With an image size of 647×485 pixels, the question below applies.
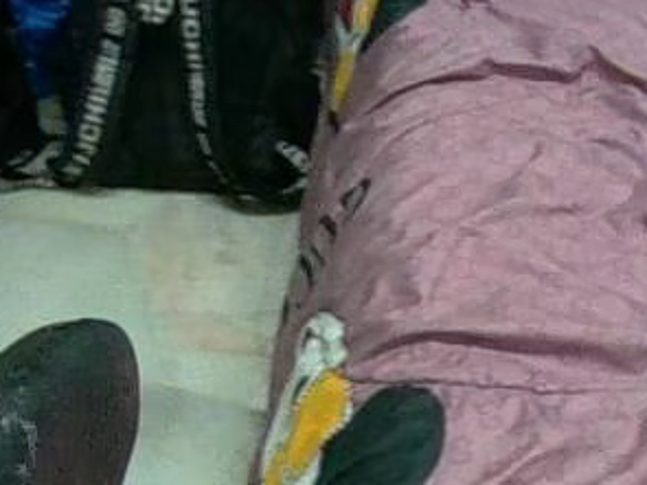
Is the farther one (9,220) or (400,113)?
(9,220)

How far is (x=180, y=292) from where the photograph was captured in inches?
43.54

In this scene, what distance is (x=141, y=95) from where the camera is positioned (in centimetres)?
113.7

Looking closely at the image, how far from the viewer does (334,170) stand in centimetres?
72.4

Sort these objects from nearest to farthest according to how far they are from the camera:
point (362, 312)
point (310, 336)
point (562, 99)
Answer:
point (362, 312) → point (310, 336) → point (562, 99)

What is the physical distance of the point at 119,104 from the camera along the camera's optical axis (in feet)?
3.72

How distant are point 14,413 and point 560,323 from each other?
0.45m

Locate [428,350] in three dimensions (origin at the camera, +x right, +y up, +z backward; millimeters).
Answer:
(60, -62, -506)

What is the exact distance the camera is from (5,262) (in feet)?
3.75

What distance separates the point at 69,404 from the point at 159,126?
3.639 feet

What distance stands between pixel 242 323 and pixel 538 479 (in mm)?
674

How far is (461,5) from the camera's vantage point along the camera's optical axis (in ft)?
2.60

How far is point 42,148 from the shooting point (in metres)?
1.27

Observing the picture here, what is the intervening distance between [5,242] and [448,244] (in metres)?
0.78

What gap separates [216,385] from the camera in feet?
3.28

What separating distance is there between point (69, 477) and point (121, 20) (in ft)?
3.52

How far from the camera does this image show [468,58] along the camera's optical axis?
0.72 metres

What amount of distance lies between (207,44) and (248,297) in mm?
308

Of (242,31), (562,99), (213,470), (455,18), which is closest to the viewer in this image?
(562,99)

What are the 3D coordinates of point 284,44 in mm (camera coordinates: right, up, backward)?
(-48, 243, -1128)

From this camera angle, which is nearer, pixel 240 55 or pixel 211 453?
pixel 211 453

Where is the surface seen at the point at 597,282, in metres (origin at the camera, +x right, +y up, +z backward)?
(0.165, -0.024, -0.529)
